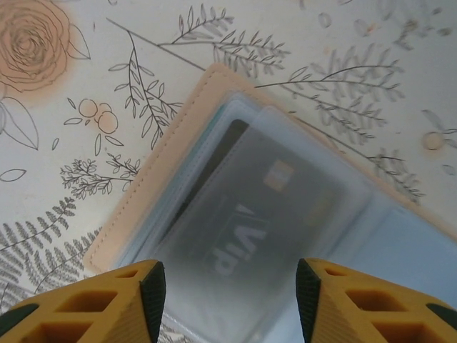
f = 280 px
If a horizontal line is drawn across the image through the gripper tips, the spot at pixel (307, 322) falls below it.
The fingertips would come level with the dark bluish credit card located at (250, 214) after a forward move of 2.9 cm.
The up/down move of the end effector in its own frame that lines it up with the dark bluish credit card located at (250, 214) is 0.3 cm up.
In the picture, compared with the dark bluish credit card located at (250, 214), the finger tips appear lower.
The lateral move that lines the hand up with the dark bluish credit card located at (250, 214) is 0.8 cm to the right.
